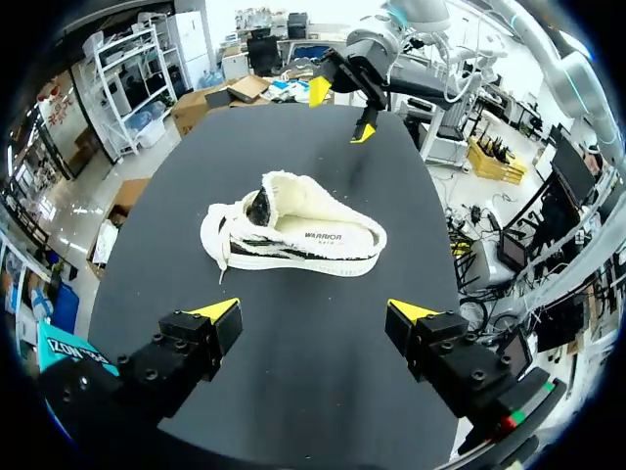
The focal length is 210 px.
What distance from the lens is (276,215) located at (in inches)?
8.18

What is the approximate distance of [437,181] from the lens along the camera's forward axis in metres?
1.500

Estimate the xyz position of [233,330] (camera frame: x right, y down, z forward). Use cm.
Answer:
(-4.4, 5.4, 9.6)

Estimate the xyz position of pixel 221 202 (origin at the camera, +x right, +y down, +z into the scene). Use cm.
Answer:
(-17.3, -5.1, 35.3)

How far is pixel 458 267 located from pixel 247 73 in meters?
4.001

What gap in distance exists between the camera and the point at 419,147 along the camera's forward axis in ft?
5.019

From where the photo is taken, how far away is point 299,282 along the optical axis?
27.4 cm

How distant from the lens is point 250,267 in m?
0.279

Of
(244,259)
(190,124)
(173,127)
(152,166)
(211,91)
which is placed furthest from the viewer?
(173,127)

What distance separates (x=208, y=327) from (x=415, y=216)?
0.350 meters

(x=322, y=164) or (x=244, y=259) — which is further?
(x=322, y=164)

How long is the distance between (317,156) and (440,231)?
0.952ft

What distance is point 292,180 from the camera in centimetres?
22.4

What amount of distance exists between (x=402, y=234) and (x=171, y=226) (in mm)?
415

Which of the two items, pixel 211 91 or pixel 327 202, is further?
pixel 211 91

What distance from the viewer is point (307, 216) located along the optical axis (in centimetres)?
29.0

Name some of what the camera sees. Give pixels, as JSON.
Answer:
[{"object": "shoe", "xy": [294, 236]}]

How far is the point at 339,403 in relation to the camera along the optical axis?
185 millimetres
